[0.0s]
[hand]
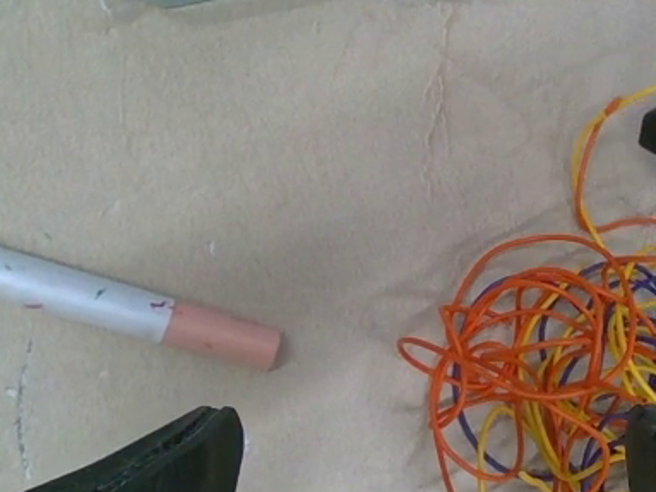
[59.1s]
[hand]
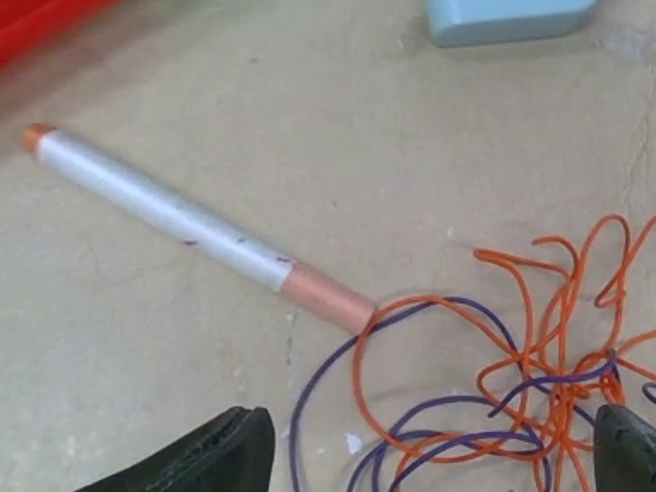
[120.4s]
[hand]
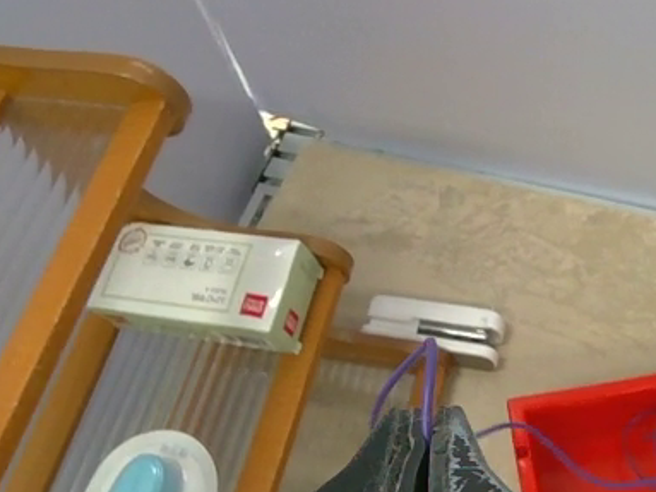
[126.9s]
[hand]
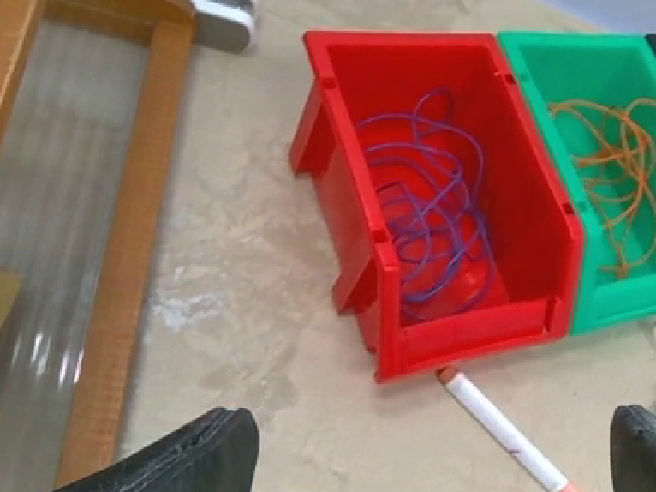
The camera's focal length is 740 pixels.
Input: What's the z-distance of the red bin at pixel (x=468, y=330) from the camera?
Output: 38.1 cm
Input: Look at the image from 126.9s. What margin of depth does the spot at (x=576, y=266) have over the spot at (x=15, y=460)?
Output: 5.9 cm
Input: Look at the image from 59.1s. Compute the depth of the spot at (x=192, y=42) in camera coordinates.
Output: 27.1 cm
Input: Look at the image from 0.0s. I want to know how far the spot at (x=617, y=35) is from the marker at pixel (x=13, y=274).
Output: 20.9 cm
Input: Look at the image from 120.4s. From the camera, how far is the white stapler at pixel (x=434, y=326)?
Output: 53.9 cm
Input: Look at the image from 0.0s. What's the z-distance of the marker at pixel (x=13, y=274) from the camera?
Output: 20.6 cm
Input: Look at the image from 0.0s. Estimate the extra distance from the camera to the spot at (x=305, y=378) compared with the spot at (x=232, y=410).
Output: 7.8 cm
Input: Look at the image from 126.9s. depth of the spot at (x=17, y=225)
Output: 39.3 cm
